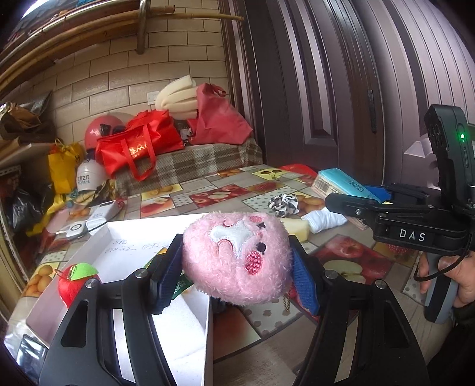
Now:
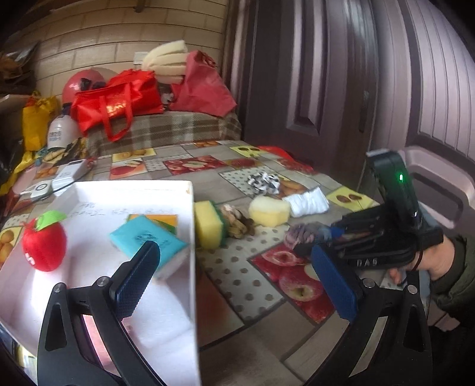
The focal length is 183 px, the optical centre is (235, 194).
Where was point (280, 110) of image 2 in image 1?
[296, 127]
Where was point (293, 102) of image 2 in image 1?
[306, 116]
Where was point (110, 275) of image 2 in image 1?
hidden
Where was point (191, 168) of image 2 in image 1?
[216, 199]
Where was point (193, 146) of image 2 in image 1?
[217, 176]
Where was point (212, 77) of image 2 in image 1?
[224, 107]
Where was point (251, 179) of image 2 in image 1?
[272, 202]
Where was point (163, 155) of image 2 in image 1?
[189, 189]
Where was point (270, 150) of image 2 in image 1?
[292, 169]
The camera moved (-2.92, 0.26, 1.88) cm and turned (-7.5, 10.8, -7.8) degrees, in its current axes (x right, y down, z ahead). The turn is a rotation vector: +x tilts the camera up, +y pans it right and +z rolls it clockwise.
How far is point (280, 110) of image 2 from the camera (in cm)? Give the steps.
In image 1: (296, 127)
Lens distortion: too large to triangulate
Estimated depth ≈ 90.7 cm
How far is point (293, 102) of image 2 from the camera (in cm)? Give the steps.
In image 1: (306, 116)
Lens distortion: too large to triangulate
Estimated depth ≈ 82.8 cm
